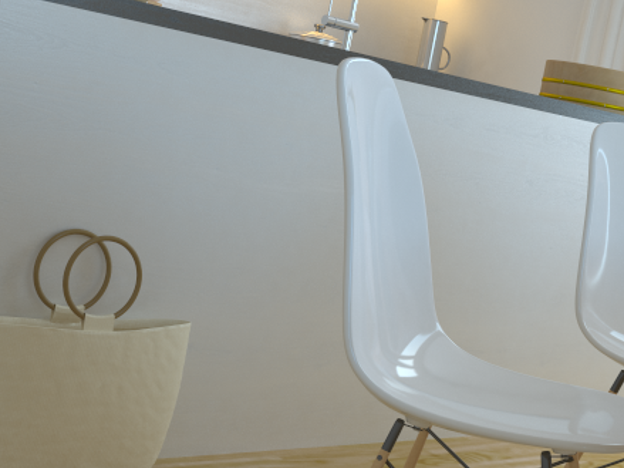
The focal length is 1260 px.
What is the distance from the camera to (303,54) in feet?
9.26

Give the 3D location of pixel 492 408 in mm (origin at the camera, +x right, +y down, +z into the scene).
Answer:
(258, 249, 1794)

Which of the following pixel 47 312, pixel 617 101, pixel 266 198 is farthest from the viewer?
pixel 617 101

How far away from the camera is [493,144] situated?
3.28 m

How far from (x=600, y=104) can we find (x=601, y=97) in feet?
0.07

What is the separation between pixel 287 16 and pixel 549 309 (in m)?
2.62

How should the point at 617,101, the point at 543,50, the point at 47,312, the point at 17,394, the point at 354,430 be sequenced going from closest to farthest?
the point at 17,394, the point at 47,312, the point at 354,430, the point at 617,101, the point at 543,50

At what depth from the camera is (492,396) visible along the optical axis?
185 centimetres

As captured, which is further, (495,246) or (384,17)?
(384,17)

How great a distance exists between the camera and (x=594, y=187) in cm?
239

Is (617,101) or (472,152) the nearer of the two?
(472,152)

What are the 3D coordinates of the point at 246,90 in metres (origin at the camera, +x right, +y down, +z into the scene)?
(-0.14, -0.31, 2.75)

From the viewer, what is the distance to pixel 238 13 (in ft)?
18.3

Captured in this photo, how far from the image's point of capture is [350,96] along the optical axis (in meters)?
1.71

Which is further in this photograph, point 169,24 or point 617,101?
point 617,101

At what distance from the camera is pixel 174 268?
273 centimetres

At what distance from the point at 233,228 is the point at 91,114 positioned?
439 millimetres

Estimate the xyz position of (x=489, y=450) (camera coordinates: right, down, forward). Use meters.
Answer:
(0.47, 0.57, 3.34)

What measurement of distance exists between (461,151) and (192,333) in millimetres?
871

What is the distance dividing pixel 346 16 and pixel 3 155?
3.72 m

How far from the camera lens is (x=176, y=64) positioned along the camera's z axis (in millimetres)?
2623

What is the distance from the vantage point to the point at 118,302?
8.72ft

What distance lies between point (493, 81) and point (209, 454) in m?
3.51
